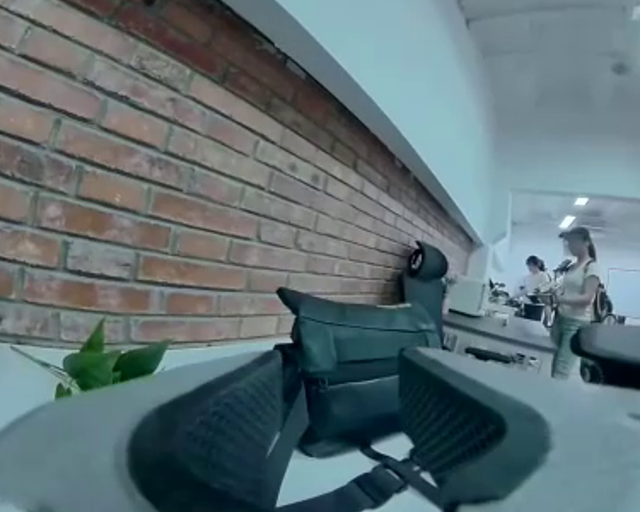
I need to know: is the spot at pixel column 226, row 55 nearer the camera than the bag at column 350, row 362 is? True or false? False
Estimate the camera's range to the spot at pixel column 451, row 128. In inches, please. Looks like 42.6 inches.
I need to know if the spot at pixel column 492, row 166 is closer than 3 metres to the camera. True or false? True
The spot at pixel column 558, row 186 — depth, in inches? 76.4 inches, roughly.
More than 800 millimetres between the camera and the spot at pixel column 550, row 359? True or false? True
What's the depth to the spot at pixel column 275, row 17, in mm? About 373 millimetres from the camera.
